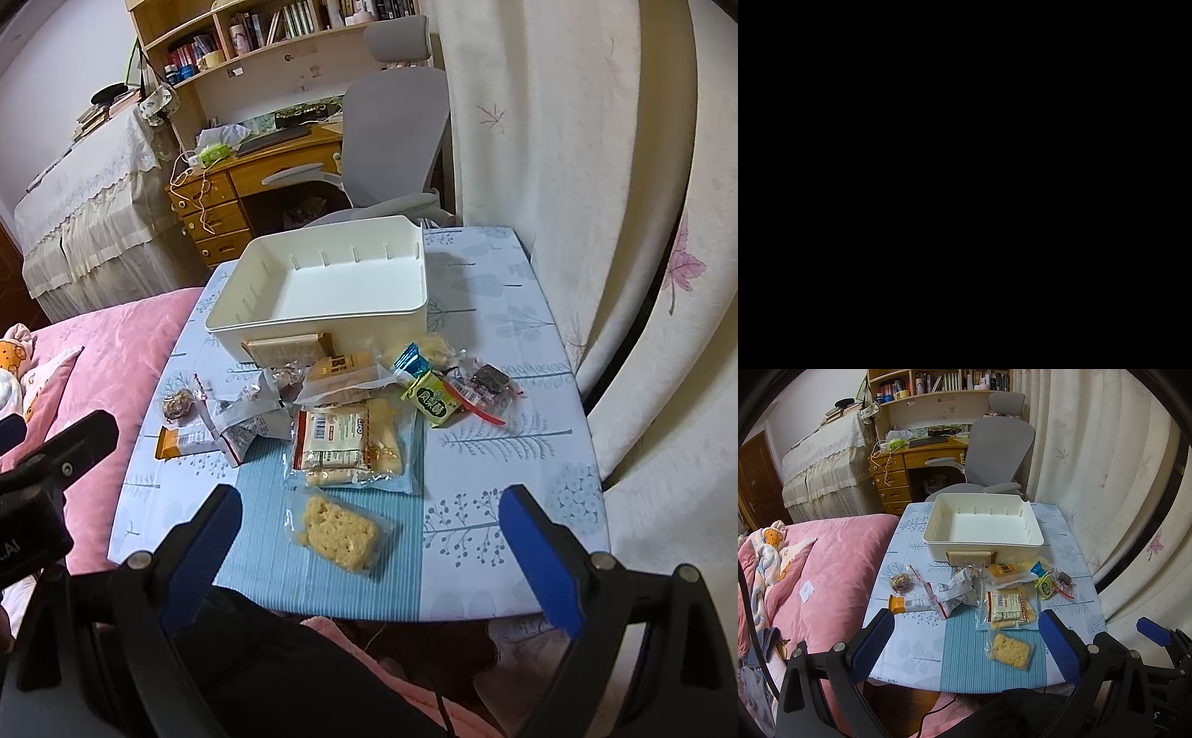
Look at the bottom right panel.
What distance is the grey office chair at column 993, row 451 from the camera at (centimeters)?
86.2 centimeters
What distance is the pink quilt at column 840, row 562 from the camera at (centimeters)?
66.4 centimeters
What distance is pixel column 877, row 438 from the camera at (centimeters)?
115.1 centimeters
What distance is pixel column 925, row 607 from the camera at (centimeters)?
39.3 centimeters
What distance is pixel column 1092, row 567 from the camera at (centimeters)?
42.4 centimeters
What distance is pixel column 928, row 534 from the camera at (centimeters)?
46.6 centimeters
